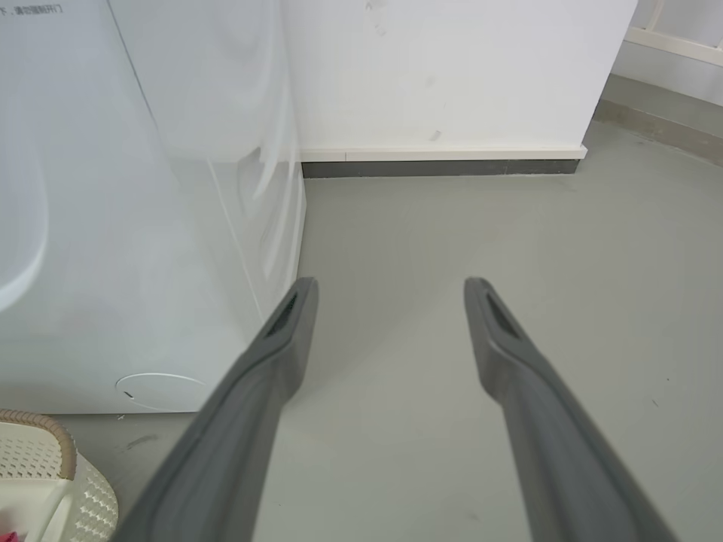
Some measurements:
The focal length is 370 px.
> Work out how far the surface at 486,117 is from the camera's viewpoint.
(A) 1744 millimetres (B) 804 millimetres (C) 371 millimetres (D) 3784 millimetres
B
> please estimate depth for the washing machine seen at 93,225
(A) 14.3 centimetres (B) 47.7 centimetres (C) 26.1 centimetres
C
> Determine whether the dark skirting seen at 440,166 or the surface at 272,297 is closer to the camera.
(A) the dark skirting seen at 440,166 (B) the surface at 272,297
B
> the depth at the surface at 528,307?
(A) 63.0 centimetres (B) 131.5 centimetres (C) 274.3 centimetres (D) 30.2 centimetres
A
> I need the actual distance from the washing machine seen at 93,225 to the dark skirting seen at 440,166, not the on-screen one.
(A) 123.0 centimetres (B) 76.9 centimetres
B
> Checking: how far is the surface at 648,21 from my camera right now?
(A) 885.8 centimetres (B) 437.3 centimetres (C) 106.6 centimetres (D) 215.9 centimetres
C
